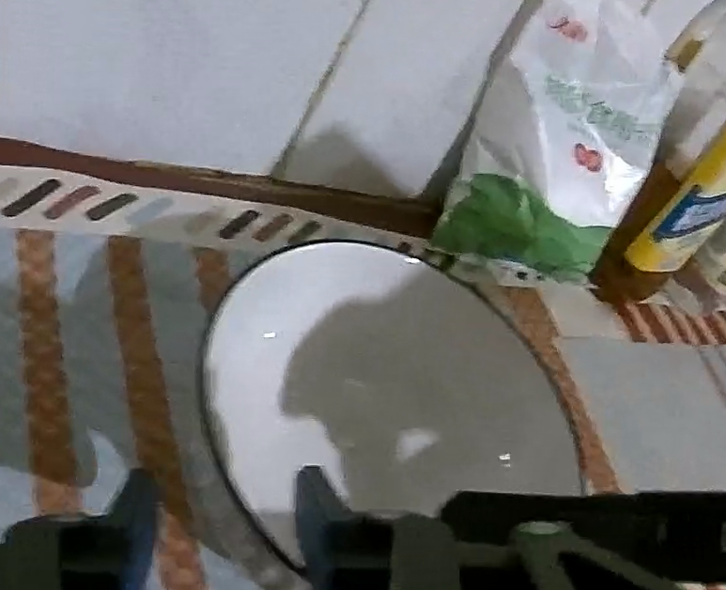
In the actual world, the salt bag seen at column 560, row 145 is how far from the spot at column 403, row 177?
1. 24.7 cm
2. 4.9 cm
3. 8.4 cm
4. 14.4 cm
3
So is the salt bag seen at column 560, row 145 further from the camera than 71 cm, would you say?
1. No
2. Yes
1
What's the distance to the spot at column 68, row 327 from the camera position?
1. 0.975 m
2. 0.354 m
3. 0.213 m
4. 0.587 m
3
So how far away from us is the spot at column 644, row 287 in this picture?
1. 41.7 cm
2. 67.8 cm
1
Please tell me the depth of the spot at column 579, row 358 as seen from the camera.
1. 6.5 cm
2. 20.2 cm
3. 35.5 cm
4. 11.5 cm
3
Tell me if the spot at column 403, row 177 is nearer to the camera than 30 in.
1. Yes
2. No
1
